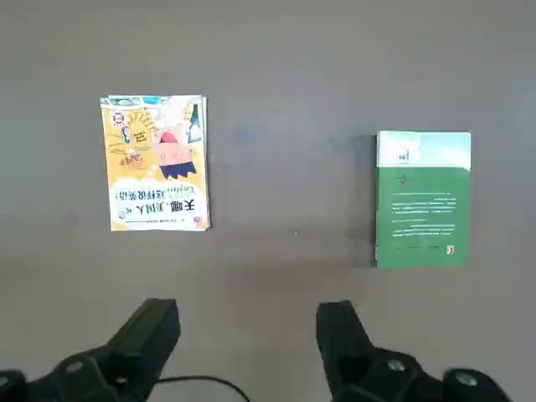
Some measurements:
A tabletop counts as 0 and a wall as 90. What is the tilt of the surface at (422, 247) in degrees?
5

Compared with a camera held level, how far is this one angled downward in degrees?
84

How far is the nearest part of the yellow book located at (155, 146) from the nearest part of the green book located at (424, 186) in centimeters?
29.4

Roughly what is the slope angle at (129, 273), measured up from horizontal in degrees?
0

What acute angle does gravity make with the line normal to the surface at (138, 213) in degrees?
2

